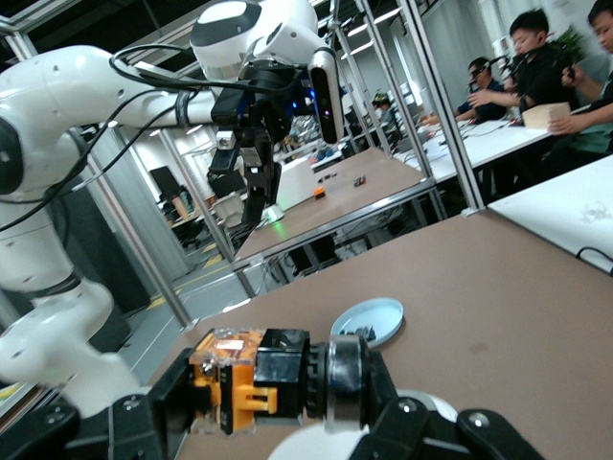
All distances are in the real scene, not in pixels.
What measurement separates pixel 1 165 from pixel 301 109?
449 mm

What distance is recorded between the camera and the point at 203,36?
466mm

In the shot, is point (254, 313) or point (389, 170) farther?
point (389, 170)

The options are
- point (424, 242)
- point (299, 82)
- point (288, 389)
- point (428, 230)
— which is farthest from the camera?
point (428, 230)

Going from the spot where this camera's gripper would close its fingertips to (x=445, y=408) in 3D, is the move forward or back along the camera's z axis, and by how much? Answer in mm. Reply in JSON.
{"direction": "forward", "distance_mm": 266}

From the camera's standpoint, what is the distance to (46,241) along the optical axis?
645 mm

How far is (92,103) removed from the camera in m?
0.52

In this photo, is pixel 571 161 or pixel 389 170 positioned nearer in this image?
pixel 571 161

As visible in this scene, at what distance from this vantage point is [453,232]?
118.2 cm

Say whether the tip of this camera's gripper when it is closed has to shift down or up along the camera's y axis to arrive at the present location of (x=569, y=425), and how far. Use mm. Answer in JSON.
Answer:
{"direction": "down", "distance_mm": 193}

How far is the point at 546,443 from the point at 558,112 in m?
1.84

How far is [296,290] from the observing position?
1311 millimetres

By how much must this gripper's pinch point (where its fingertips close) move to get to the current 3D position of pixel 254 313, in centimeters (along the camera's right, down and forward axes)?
(-18.0, 22.8, 113.2)

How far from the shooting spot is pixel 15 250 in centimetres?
60.3

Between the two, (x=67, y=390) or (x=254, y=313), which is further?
(x=254, y=313)

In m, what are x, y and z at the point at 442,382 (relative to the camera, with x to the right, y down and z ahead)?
(0.231, 0.263, 0.639)

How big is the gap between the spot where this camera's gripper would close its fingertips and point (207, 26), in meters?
0.45

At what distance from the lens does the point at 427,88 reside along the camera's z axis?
3.892ft

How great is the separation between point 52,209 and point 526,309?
92.3 centimetres

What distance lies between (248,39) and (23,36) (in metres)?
1.12

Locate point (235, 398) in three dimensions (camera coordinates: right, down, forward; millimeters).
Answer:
(-26, 59, 131)

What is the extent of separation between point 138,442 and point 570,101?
255.4 centimetres

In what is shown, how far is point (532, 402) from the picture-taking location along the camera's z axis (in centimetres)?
53.2

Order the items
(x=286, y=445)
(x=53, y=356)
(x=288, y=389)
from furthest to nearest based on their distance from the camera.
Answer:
(x=53, y=356) > (x=286, y=445) > (x=288, y=389)

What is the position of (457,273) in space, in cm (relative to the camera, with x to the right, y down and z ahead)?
(38.0, 10.8, 94.6)

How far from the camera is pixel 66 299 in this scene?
687 mm

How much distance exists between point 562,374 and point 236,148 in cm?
57.2
